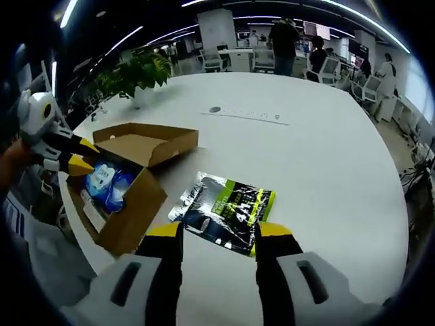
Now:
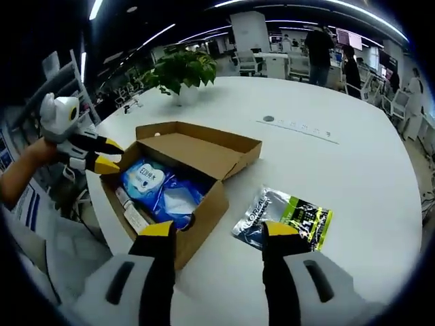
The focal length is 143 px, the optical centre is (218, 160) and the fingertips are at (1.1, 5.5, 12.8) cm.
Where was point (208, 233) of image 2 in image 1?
[150, 221]
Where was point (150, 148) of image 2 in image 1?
[103, 149]
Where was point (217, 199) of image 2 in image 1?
[148, 186]
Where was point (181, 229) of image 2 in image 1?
[114, 212]
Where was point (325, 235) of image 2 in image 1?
[267, 217]
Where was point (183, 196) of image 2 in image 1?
[124, 187]
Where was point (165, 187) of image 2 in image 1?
[114, 182]
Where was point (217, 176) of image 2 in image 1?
[144, 163]
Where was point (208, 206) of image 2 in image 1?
[138, 192]
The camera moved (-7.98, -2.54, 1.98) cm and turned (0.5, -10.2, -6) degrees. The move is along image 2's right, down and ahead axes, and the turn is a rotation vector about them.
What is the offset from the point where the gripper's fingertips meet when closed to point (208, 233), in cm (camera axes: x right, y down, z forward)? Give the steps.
In image 1: (150, 221)
Lens distortion: too large to triangulate
Depth by eye ≈ 22.6 cm
Right of the camera ≈ -1.7 cm
Down from the camera ≈ 12.8 cm
Offset = (right, down, depth) − fingertips = (-1.7, 12.8, 22.6) − (1.1, 5.5, 12.8) = (-2.8, 7.3, 9.8) cm
If I closed now, would that point be between the fingertips? no
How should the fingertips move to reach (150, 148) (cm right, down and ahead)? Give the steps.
In image 1: (103, 149)
Lens distortion: too large to triangulate
Depth by eye ≈ 31.6 cm
Right of the camera ≈ -16.2 cm
Down from the camera ≈ -2.9 cm
Offset = (right, down, depth) − fingertips = (-16.2, -2.9, 31.6) − (1.1, 5.5, 12.8) = (-17.3, -8.4, 18.8) cm
If I closed now, would that point be between the fingertips? no
